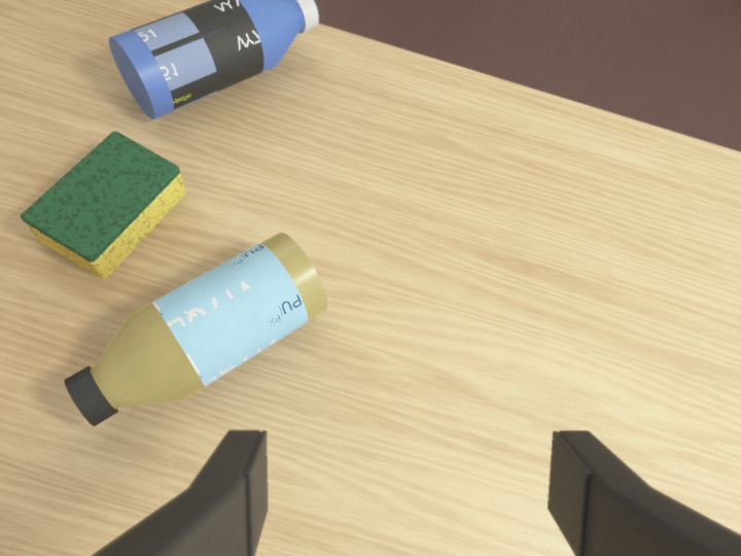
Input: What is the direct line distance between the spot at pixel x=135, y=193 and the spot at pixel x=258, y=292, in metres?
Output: 0.119
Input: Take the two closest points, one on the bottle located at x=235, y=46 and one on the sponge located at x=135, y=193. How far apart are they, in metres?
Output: 0.031
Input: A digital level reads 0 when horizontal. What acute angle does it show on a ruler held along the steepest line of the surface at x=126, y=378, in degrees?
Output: 38
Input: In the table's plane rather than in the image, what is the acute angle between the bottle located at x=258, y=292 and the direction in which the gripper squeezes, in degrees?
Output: 37
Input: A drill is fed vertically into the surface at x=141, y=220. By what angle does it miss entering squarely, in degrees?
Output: 89
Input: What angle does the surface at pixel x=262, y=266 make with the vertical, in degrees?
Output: 82
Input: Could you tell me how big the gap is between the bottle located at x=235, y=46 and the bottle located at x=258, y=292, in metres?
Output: 0.137
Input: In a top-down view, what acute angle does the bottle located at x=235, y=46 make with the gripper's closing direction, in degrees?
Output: 38
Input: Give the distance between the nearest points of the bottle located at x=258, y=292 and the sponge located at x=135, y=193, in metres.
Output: 0.048
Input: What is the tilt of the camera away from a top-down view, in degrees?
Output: 28
